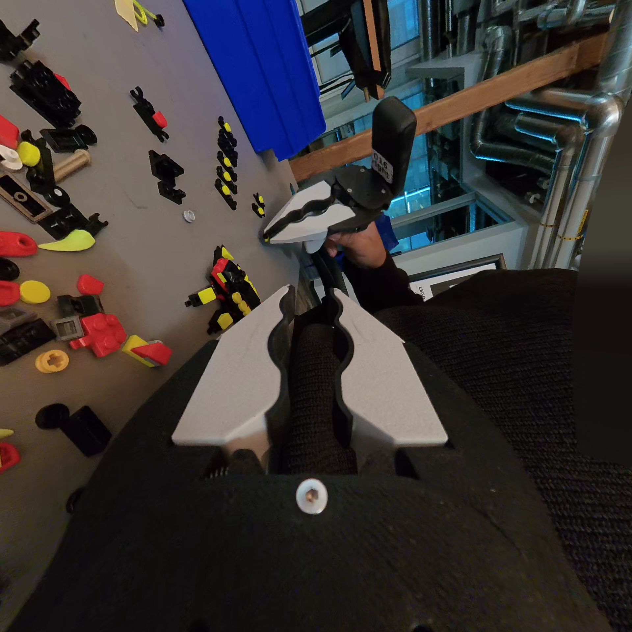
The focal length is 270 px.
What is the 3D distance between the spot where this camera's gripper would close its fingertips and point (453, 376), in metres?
0.15

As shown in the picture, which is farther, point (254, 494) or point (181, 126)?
point (181, 126)

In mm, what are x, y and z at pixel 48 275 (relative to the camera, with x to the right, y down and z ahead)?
(-99, -15, 98)

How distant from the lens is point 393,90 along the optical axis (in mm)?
4911

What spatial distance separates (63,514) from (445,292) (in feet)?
1.27

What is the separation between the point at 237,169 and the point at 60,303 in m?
0.25

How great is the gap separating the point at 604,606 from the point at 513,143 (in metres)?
4.29

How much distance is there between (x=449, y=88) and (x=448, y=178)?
1.31m

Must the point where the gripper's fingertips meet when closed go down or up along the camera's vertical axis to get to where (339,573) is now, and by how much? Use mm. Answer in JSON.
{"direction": "down", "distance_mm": 55}

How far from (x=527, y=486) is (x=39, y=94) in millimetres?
201

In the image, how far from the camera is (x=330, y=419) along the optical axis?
0.21 metres

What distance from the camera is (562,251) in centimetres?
243.7

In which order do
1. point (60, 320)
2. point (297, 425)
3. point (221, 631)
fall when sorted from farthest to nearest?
point (297, 425)
point (60, 320)
point (221, 631)

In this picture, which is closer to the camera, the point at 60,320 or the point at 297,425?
the point at 60,320

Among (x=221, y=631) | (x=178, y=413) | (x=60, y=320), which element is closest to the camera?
(x=221, y=631)

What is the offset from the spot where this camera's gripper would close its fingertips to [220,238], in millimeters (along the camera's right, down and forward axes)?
(-80, -50, 69)

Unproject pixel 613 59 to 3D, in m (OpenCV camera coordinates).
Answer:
(1.965, -1.697, 1.752)

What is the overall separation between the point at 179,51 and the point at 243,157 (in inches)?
3.93

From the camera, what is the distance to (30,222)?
97 mm

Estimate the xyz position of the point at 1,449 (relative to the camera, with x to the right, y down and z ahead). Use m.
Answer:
(-0.089, 0.038, 0.075)

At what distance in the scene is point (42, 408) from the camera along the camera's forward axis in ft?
0.28

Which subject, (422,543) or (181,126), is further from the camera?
(181,126)

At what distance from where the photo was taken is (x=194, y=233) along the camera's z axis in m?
0.19

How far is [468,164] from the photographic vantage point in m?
3.80

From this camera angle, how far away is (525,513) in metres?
0.05

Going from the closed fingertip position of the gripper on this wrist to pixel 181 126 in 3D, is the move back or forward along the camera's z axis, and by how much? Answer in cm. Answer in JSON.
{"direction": "forward", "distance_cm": 5.5}

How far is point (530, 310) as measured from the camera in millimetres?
249
